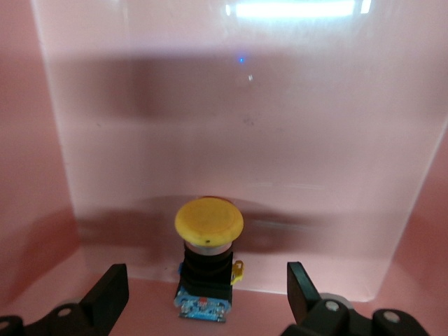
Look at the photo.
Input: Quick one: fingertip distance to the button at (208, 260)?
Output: 0.9 cm
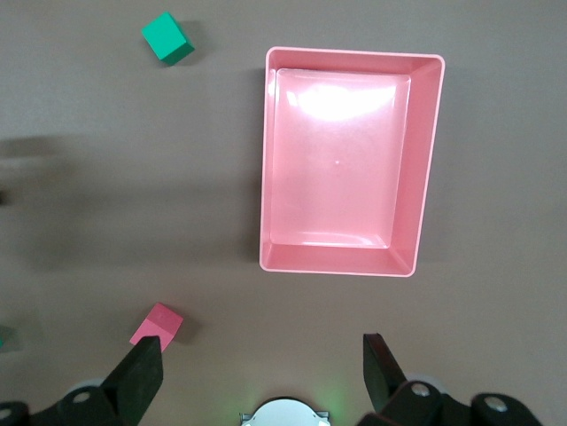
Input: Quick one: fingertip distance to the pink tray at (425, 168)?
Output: 42.2 cm
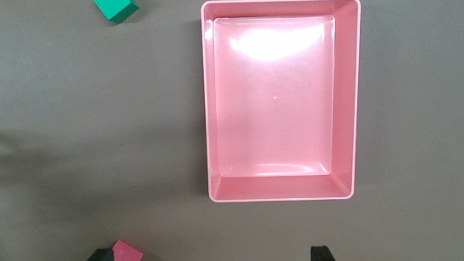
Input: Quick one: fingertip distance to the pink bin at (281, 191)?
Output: 43.2 cm
